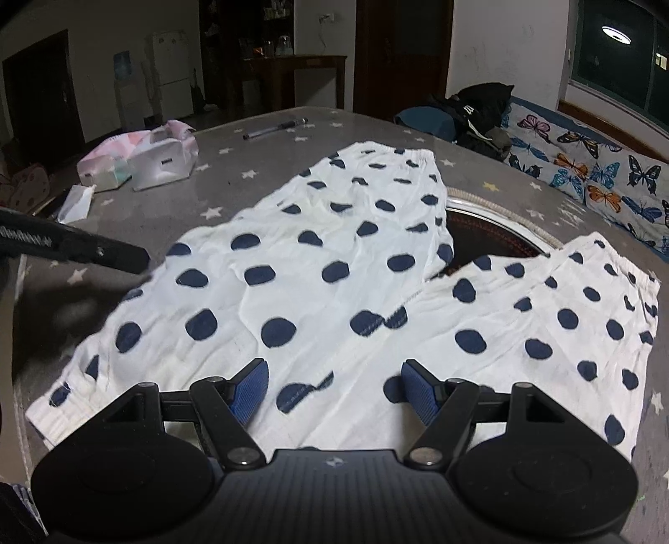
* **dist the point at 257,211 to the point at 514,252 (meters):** 0.253
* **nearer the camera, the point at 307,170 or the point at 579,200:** point at 307,170
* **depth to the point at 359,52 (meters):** 2.045
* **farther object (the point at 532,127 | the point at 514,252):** point at 532,127
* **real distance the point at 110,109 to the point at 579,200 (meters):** 5.296
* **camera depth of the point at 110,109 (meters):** 3.011
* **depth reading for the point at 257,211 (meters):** 0.280
